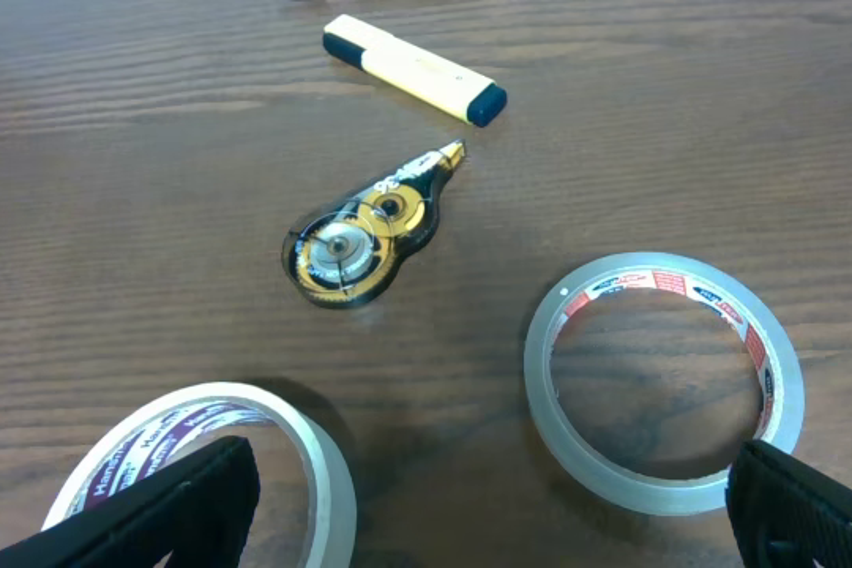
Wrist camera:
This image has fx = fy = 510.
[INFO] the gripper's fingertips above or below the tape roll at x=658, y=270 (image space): Below.
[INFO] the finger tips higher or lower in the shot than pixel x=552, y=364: Lower.
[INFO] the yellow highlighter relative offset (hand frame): Left by 1 inch / up by 2 inches / forward by 8 inches.
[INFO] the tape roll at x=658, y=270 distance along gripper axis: 4 inches.
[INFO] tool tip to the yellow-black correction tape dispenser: 6 inches.
